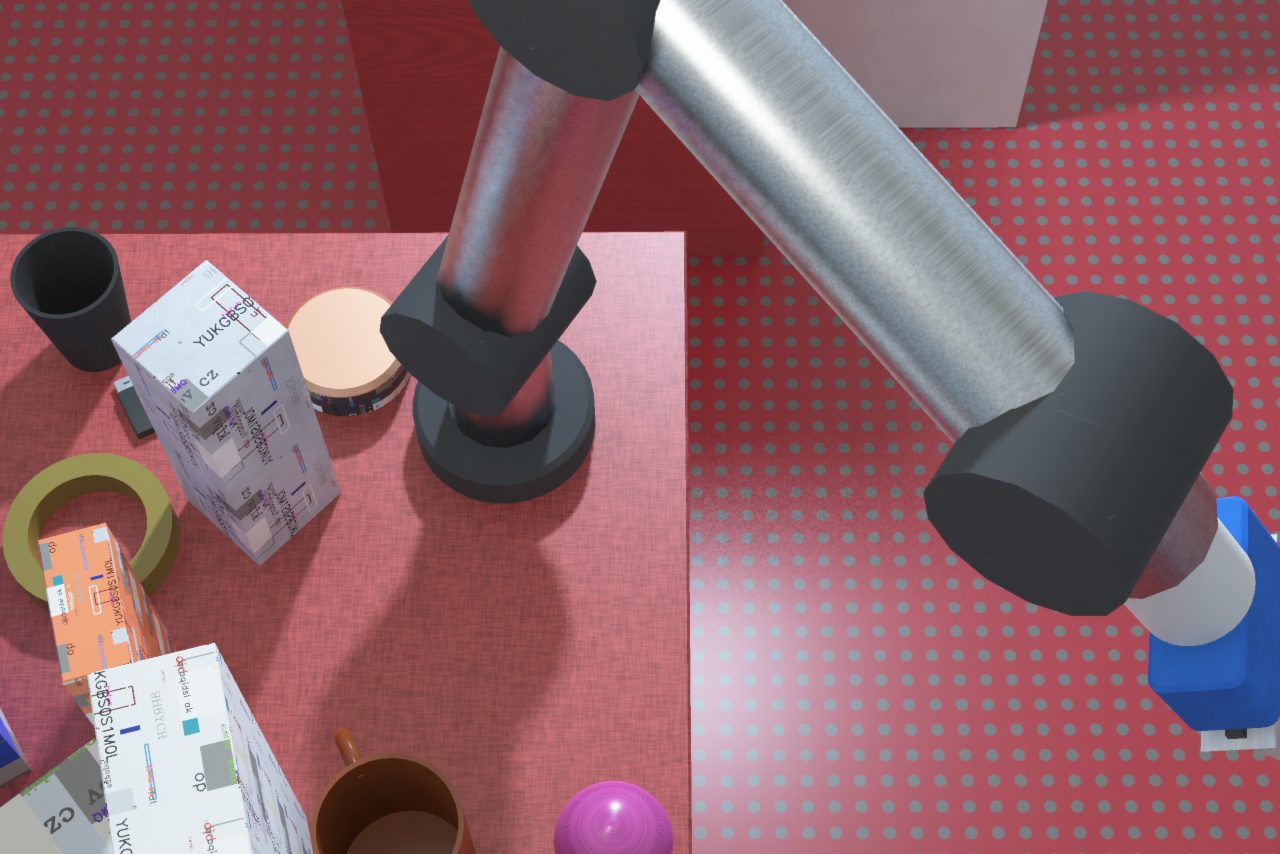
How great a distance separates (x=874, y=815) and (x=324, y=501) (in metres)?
0.99

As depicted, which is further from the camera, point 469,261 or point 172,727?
point 469,261

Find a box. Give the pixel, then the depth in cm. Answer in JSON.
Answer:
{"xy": [230, 410], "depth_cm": 115.9}

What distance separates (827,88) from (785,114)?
2.1 centimetres

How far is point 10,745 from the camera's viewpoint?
1212 mm

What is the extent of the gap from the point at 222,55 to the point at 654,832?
169.2cm

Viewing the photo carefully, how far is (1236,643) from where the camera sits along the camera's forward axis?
91.6cm

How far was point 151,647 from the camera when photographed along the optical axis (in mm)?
1173

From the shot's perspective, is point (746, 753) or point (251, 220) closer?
point (746, 753)

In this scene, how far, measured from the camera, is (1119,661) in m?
2.21

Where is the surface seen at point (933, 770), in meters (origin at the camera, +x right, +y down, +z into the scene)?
(0.309, 0.362, 2.152)

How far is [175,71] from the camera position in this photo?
2.60m

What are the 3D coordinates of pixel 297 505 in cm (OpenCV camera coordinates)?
(-21.8, 5.0, 130.0)

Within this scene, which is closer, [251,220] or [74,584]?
[74,584]

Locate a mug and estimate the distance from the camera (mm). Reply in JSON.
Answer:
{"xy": [388, 807], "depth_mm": 1221}

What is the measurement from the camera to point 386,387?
1.35 meters

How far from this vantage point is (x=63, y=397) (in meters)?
1.37

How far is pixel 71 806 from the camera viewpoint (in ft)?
3.72

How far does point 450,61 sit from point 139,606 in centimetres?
107.4
